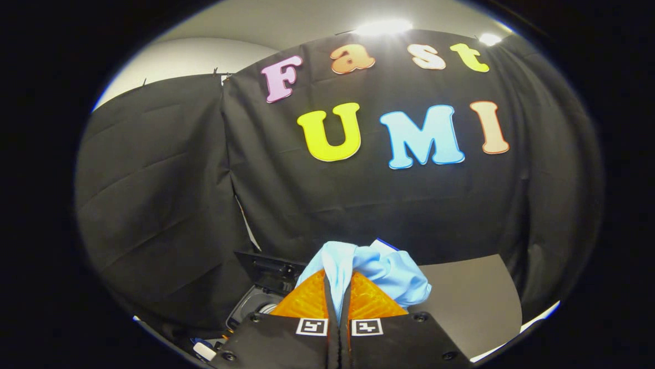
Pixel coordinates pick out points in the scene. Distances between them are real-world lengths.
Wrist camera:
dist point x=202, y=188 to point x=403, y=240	1115 millimeters.
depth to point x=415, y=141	720 millimeters.
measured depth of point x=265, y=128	931 millimeters.
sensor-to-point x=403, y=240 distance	821 millimeters.
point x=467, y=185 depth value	653 millimeters.
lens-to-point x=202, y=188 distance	823 millimeters.
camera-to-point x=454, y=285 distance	291 millimeters.
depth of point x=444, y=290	293 millimeters.
